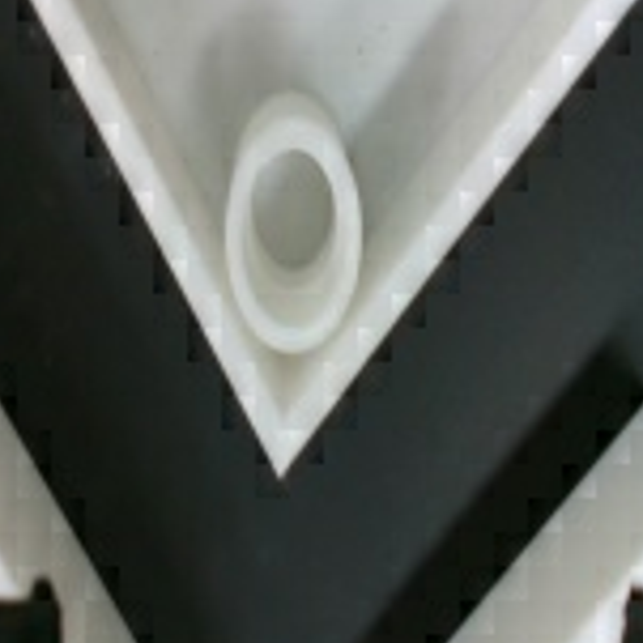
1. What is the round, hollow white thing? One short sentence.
It is a short, open tube that looks like a socket.
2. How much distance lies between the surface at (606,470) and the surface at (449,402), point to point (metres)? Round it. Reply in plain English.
In the real scene, the surface at (606,470) and the surface at (449,402) are separated by 0.05 m, point to point.
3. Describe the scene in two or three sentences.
A pale, pointed corner with a raised rim is seen from above, pointing towards the bottom of the photo. A hollow ring-shaped piece stands inside it. A dark area surrounds the corner, with more pale shapes at the lower left and lower right.
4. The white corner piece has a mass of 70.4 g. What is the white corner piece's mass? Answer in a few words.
70.4 g
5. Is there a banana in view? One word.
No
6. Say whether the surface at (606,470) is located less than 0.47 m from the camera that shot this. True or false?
True
